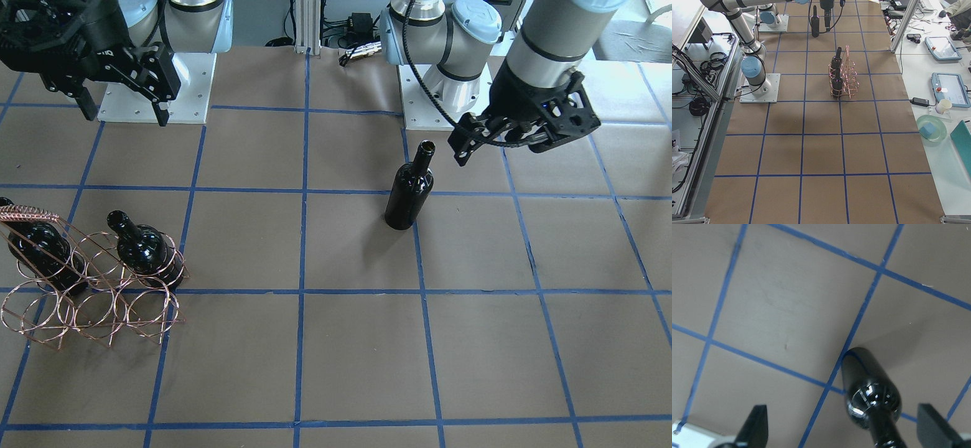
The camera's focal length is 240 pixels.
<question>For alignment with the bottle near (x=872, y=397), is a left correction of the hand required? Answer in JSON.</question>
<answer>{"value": false}</answer>
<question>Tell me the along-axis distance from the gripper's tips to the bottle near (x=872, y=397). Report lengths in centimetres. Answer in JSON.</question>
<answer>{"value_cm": 13}</answer>
